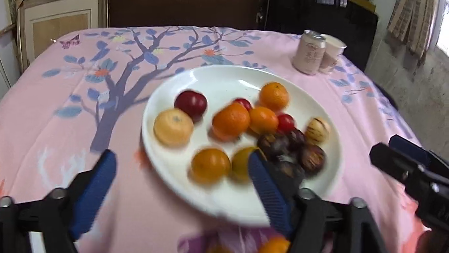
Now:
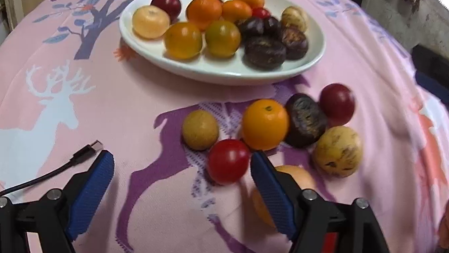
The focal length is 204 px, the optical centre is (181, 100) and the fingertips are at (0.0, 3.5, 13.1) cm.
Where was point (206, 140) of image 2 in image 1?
out of view
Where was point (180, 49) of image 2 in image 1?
[207, 177]
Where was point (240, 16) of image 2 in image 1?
[266, 129]
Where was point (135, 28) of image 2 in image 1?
[157, 132]
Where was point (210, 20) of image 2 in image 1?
[237, 133]
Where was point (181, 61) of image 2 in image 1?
[205, 186]
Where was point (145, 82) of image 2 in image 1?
[167, 201]
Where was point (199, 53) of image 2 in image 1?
[223, 172]
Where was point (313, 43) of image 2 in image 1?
[331, 160]
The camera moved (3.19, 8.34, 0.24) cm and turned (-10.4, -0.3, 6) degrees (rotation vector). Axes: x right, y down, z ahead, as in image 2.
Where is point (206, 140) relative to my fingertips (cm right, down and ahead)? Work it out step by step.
Match in image 1: out of view, so can't triangulate
Depth by eye ≈ 13.8 cm
Right of the camera = (x − centre x) × depth ÷ focal length = (206 − 181) × 13.8 ÷ 204 = 1.7 cm
Down from the camera = (y − centre y) × depth ÷ focal length = (140 − 100) × 13.8 ÷ 204 = 2.7 cm
Offset = (right, down, depth) − fingertips = (1.7, 2.7, 13.8) − (0.0, 3.5, 13.1) = (1.7, -0.8, 0.7) cm
If I closed now, would that point be between the fingertips? maybe
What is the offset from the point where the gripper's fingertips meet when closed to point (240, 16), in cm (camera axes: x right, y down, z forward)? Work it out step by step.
Match in image 1: (266, 129)
Lens distortion: too large to triangulate
Depth by eye ≈ 22.7 cm
Right of the camera ≈ 7.3 cm
Down from the camera ≈ -10.3 cm
Offset = (right, down, depth) − fingertips = (7.3, -10.3, 22.7) − (0.0, 3.5, 13.1) = (7.3, -13.8, 9.6) cm
If I closed now, would that point be between the fingertips? no
